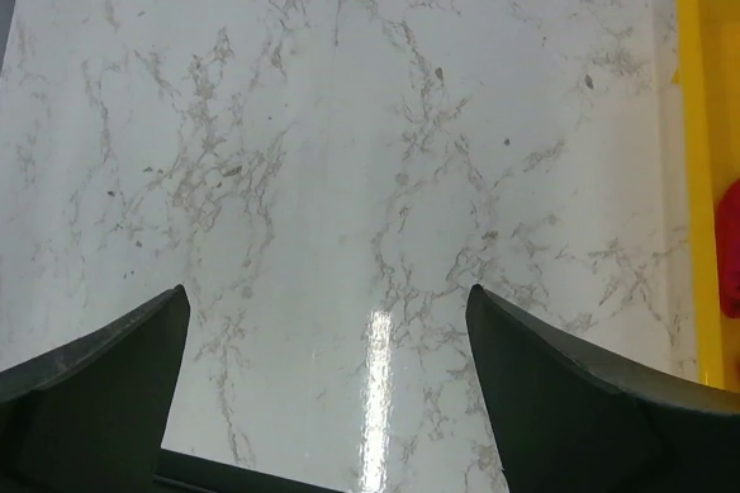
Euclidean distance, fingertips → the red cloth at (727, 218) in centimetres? 33.0
